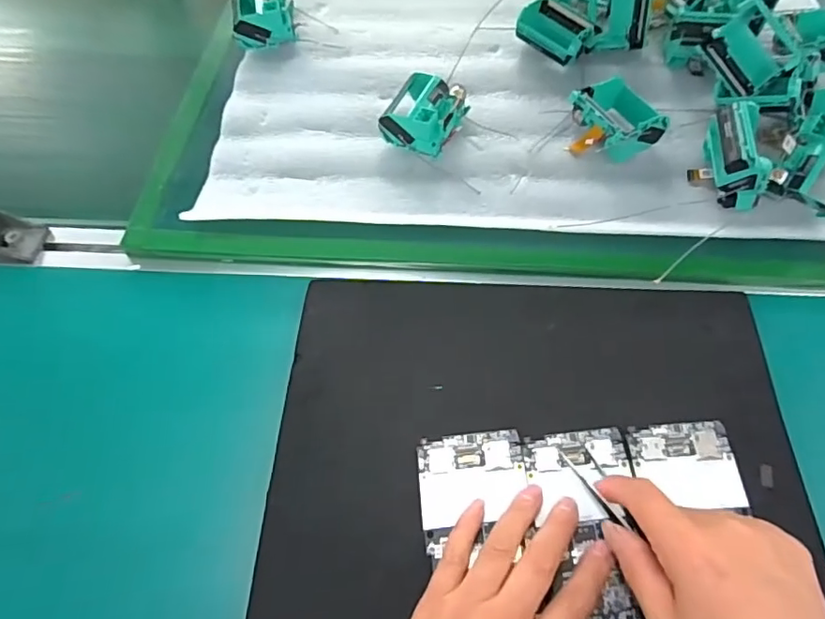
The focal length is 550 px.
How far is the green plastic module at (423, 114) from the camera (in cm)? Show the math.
Edge pixels: (444, 80), (395, 146)
True size ~ 7.3 cm
Apparent size = sqrt((444 - 395)**2 + (146 - 80)**2) = 82 px
Depth = focal length * true size / apparent size = 550 * 7.3 / 82 = 49.0 cm
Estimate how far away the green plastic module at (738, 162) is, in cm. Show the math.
Edge pixels: (723, 104), (750, 209)
True size ~ 8.8 cm
Apparent size = sqrt((750 - 723)**2 + (209 - 104)**2) = 108 px
Depth = focal length * true size / apparent size = 550 * 8.8 / 108 = 44.8 cm
